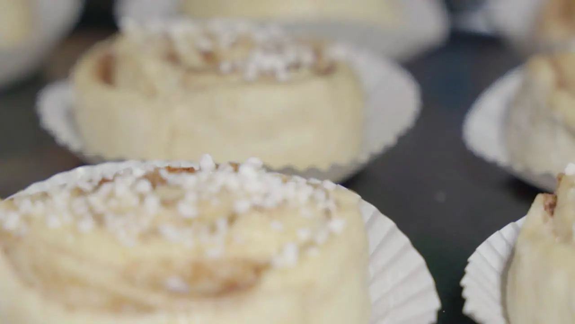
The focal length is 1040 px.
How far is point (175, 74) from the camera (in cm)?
28.5
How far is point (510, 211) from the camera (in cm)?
28.1
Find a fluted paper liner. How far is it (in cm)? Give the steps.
Pixel: (387, 256)
Edges: (33, 184), (435, 290)
Size in pixels = √((435 − 33)² + (290 − 184)²) = 416 px
True size ≈ 9.1 cm
Depth = focal length × true size ÷ size in pixels = 1040 × 9.1 ÷ 416 = 22.8 cm
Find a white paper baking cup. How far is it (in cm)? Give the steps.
Pixel: (379, 113)
Edges: (42, 121), (419, 110)
Size in pixels = √((419 − 42)² + (121 − 110)²) = 377 px
True size ≈ 11.4 cm
Depth = focal length × true size ÷ size in pixels = 1040 × 11.4 ÷ 377 = 31.4 cm
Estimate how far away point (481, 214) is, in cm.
28.1
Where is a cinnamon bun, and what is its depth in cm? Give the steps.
Pixel: (217, 96)
Edges: (75, 87), (362, 105)
Size in pixels = √((362 − 75)² + (105 − 87)²) = 288 px
True size ≈ 7.9 cm
Depth = focal length × true size ÷ size in pixels = 1040 × 7.9 ÷ 288 = 28.5 cm
